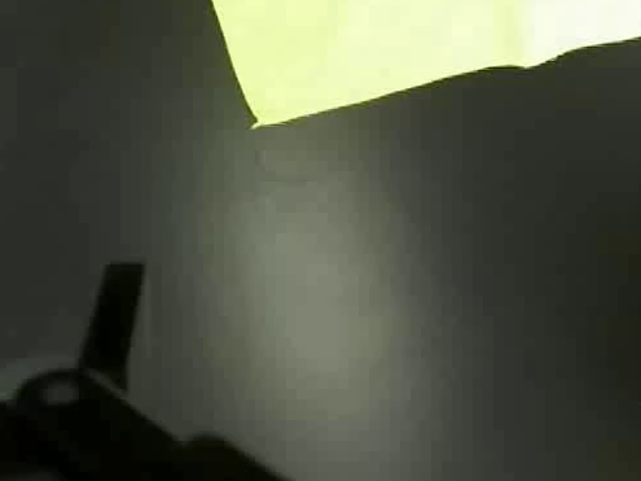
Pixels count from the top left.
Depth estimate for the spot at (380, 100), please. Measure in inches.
About 28.4 inches.
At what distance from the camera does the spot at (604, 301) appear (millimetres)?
About 862 millimetres.
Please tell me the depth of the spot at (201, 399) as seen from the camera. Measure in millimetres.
That's 875 millimetres.
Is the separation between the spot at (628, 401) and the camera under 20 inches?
No.
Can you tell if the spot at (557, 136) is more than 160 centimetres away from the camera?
No.
